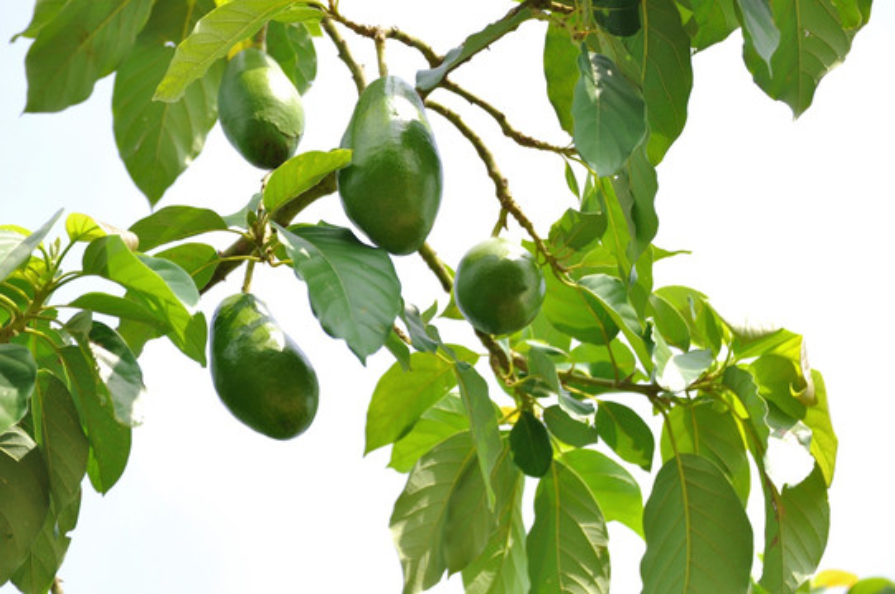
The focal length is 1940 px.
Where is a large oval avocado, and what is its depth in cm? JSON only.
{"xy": [392, 167], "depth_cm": 151.6}
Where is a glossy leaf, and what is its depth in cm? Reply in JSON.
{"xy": [345, 284], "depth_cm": 147.3}
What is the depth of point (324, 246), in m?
1.532
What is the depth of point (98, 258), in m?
1.512
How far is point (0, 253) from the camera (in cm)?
146.9
